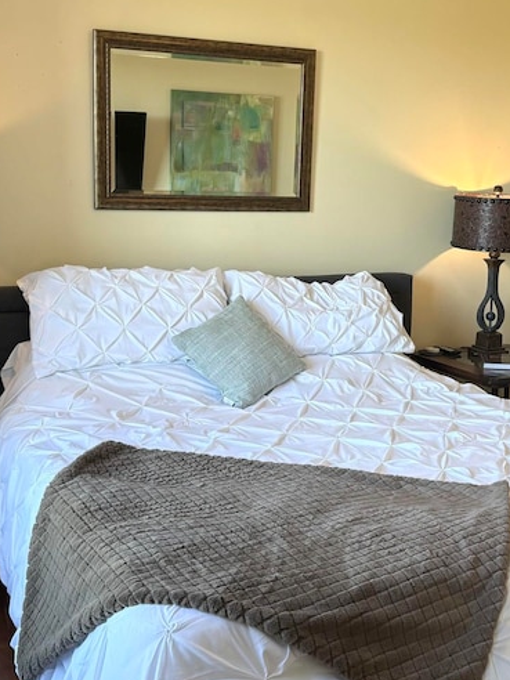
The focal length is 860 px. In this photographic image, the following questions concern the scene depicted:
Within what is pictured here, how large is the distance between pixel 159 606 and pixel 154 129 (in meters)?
2.38

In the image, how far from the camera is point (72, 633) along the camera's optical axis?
5.70 feet

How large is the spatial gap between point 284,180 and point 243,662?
2622 mm

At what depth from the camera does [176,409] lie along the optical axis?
2.86 m

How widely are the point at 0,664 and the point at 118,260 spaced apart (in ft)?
5.39

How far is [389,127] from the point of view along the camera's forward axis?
402cm

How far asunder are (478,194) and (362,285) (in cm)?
73

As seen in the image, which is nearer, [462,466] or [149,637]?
[149,637]

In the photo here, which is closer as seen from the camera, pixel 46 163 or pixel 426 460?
pixel 426 460

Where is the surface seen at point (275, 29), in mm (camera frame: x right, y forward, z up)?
(90, 3704, 1341)

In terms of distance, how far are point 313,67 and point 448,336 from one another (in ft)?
4.91

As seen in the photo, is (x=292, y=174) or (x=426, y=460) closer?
(x=426, y=460)

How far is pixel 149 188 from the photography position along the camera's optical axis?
11.7ft

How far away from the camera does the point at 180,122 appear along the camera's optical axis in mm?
3579

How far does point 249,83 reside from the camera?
368 centimetres

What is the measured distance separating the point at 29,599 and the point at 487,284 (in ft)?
9.53

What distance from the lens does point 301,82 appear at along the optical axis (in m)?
3.78

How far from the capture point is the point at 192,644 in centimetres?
153

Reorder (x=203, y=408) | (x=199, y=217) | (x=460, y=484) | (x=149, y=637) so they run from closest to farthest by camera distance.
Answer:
(x=149, y=637) < (x=460, y=484) < (x=203, y=408) < (x=199, y=217)

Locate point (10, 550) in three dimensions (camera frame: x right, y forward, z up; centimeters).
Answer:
(-69, 243, -59)

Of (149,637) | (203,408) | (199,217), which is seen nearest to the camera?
(149,637)

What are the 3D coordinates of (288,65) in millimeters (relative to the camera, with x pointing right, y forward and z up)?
(145, 3747, 1199)

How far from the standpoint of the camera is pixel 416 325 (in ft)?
14.0
